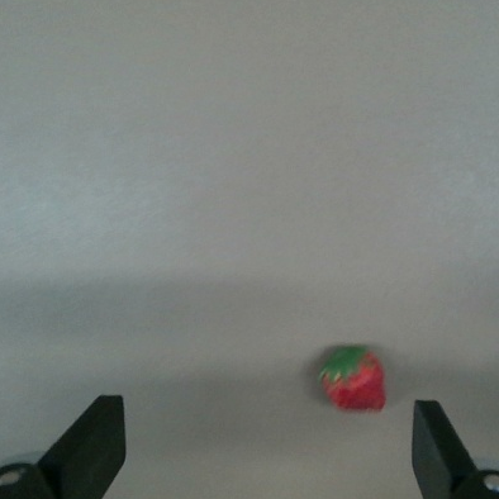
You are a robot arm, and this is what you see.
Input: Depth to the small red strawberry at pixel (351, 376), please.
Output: 23.7 centimeters
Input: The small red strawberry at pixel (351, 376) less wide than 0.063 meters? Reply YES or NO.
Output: YES
